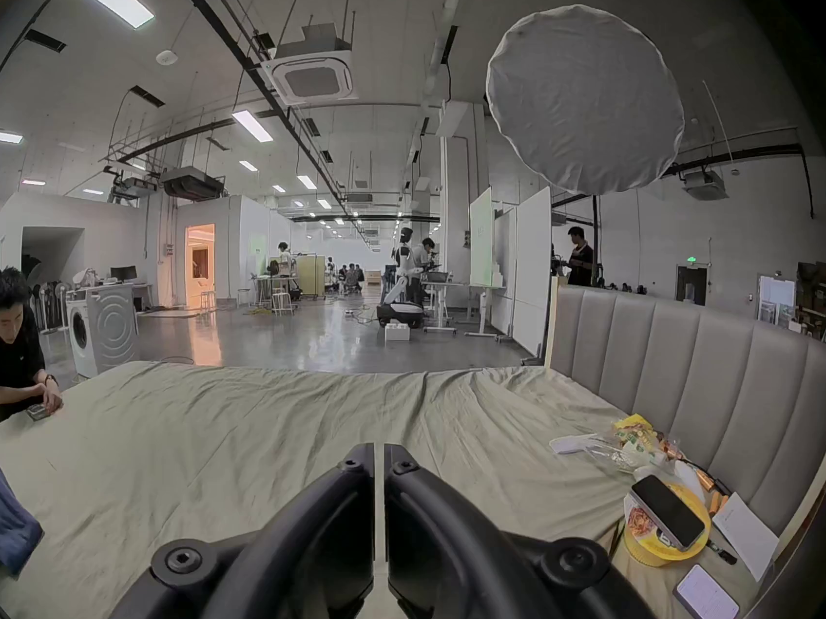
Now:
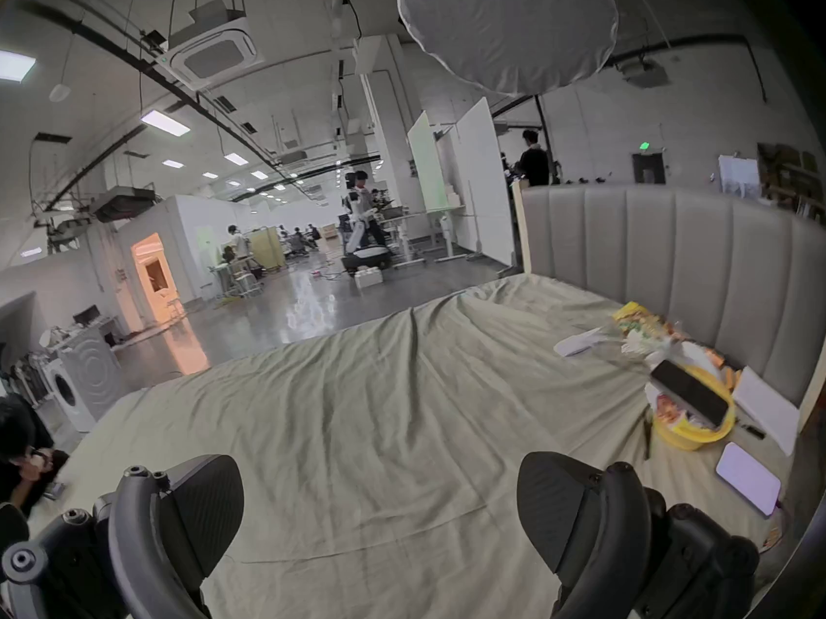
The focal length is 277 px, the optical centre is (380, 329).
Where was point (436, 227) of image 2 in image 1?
[475, 301]
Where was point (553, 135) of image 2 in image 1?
[603, 237]
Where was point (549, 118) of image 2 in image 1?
[602, 219]
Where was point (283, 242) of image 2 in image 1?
[327, 274]
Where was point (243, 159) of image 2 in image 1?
[313, 183]
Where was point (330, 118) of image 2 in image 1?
[403, 170]
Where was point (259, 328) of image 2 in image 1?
[280, 347]
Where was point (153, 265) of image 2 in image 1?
[200, 252]
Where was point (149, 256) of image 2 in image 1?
[199, 242]
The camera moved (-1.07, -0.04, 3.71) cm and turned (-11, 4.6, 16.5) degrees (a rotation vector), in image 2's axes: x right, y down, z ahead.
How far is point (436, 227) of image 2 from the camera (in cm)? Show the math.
In image 1: (475, 301)
Lens distortion: small
Corrected for the turn = (475, 301) rotated by (11, -4.6, -16.5) degrees = (435, 224)
Shift in y = 224 − 227 = -3 px, too small to triangulate
Depth ≈ 518.7 cm
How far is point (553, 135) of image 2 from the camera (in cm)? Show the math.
In image 1: (603, 237)
Lens distortion: too large to triangulate
Depth ≈ 612.1 cm
